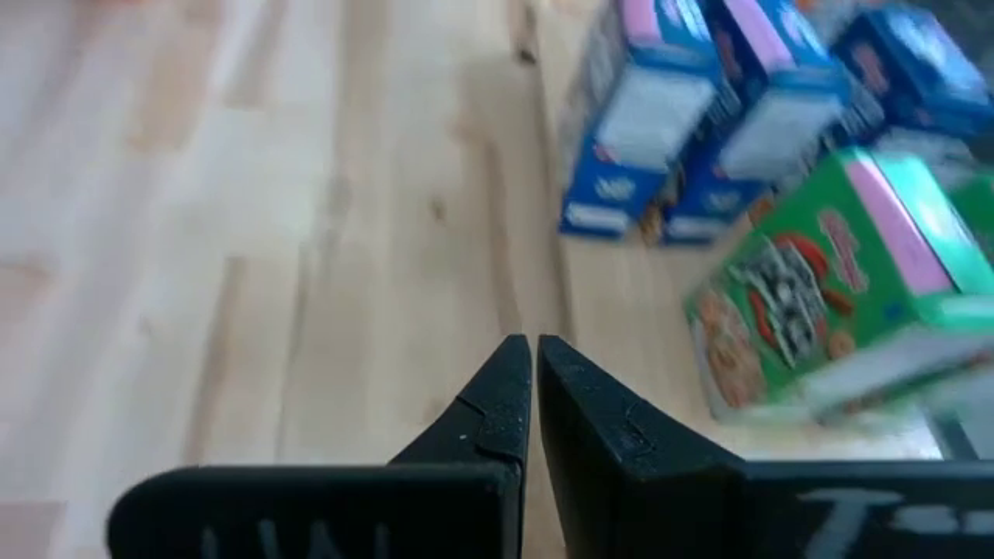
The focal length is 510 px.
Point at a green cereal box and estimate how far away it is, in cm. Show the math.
Position in the image: (844, 305)
Edge pixels: (795, 193), (872, 391)
Size in pixels = √((872 − 795)² + (391 − 193)²) = 212 px
True size ≈ 8.2 cm
Distance = focal length × true size / size in pixels = 510 × 8.2 / 212 = 19.7 cm
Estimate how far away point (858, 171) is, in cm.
18.1
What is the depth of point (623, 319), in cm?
27.6
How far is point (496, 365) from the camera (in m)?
0.088
